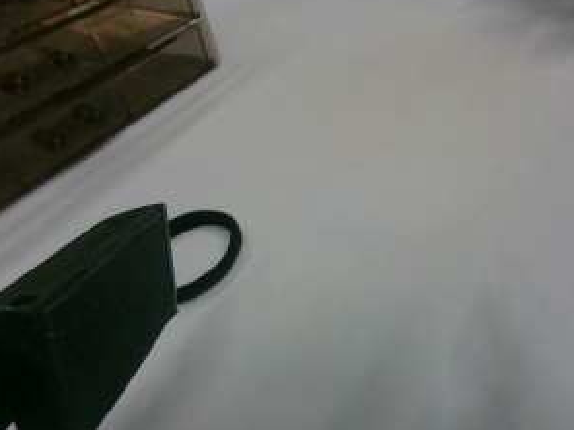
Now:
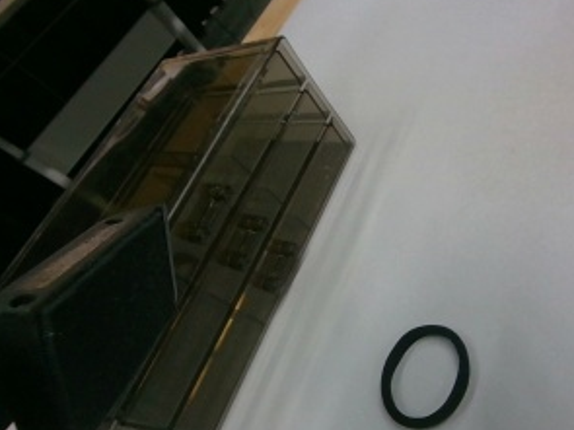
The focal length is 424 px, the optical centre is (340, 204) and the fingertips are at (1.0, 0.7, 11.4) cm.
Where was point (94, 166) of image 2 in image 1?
out of view
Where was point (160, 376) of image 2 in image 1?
out of view
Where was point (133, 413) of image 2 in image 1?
out of view
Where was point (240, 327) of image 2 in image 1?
out of view
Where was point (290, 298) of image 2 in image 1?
[75, 173]
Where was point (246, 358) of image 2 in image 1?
out of view
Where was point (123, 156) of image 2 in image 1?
out of view
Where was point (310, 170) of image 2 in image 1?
[158, 64]
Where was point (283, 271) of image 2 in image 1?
[78, 137]
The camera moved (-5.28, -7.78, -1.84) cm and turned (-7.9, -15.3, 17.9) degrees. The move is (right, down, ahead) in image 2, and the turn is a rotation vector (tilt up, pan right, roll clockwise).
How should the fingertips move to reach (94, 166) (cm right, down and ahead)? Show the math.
In image 1: out of view, so can't triangulate
Estimated depth ~ 29.9 cm
Right of the camera ~ -17.5 cm
Down from the camera ~ -2.8 cm
From the fingertips = (right, down, depth) - fingertips = (-17.5, -2.8, 29.9) - (1.0, 0.7, 11.4) = (-18.5, -3.5, 18.5) cm
Would closing now pinch that exact spot? no
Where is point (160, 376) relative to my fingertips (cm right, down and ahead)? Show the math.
In image 1: out of view, so can't triangulate
Estimated depth ~ 21.7 cm
Right of the camera = (x - centre x) * depth / focal length = (160 - 340) * 21.7 / 424 = -9.2 cm
Down from the camera = (y - centre y) * depth / focal length = (376 - 204) * 21.7 / 424 = 8.8 cm
From the fingertips = (right, down, depth) - fingertips = (-9.2, 8.8, 21.7) - (1.0, 0.7, 11.4) = (-10.2, 8.1, 10.3) cm
Would closing now pinch that exact spot? no
